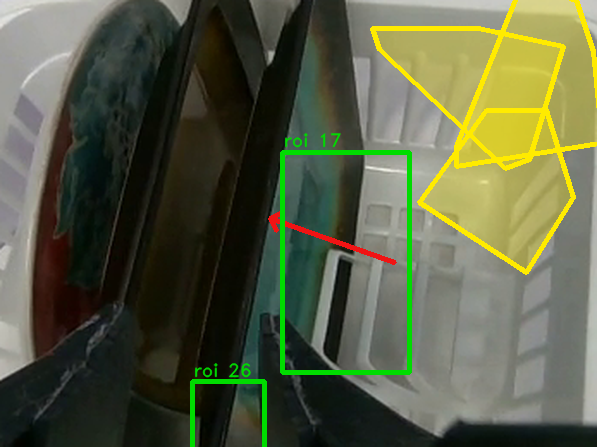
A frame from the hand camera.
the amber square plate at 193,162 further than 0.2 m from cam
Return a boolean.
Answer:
true
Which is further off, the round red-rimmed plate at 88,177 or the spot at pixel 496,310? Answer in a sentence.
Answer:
Between the round red-rimmed plate at 88,177 and the spot at pixel 496,310, the more distant from the lens is the spot at pixel 496,310.
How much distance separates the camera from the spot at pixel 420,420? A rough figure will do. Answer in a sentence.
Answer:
The spot at pixel 420,420 appears at a camera distance of 0.38 m.
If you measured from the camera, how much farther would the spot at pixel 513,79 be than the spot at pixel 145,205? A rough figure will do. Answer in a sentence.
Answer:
The range offset of the spot at pixel 513,79 beyond the spot at pixel 145,205 is 0.12 m.
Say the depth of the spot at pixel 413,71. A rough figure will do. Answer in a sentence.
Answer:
The image puts the spot at pixel 413,71 at a depth of 0.33 m.
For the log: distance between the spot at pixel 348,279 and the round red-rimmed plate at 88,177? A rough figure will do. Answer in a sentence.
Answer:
Going straight from the spot at pixel 348,279 to the round red-rimmed plate at 88,177 covers 0.19 m.
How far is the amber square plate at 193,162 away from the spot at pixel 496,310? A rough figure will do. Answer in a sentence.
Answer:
A straight line from the amber square plate at 193,162 to the spot at pixel 496,310 would be 0.18 m long.
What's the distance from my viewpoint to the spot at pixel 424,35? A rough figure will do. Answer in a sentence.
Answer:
The camera depth at the spot at pixel 424,35 is 0.32 m.
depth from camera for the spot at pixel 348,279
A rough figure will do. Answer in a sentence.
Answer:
Along the camera's viewing axis, the spot at pixel 348,279 is 0.39 m out.
